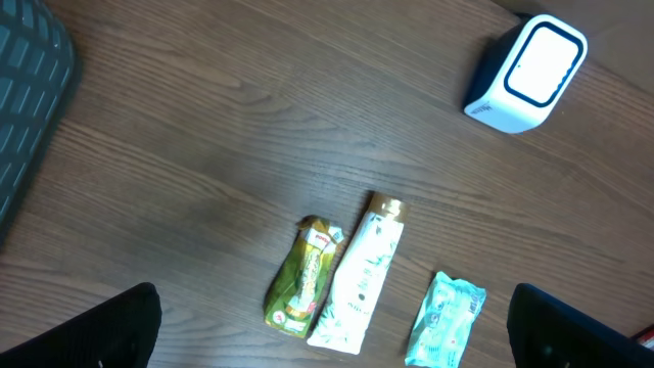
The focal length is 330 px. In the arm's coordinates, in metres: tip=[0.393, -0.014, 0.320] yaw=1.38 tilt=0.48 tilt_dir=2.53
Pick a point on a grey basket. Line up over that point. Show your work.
Grey basket: at (39, 67)
Where the gripper would land: (272, 207)
Gap right in the image ≈ -0.212 m
Gap up in the image ≈ 0.135 m
Image right, in the arm's axes = (cos(yaw), sin(yaw)) = (cos(1.38), sin(1.38)) = (0.190, 0.982)
Image up, in the arm's axes = (-sin(yaw), cos(yaw)) = (-0.982, 0.190)
Move = gap right × image right + gap up × image up = -0.212 × (0.190, 0.982) + 0.135 × (-0.982, 0.190) = (-0.173, -0.183) m
Target = tip + move = (0.393, -0.014) + (-0.173, -0.183) = (0.220, -0.197) m
Length of the move = √((-0.173)² + (-0.183)²) = 0.252 m
Lined up before moving (within 0.02 m)? 0.252 ≥ 0.02, so no
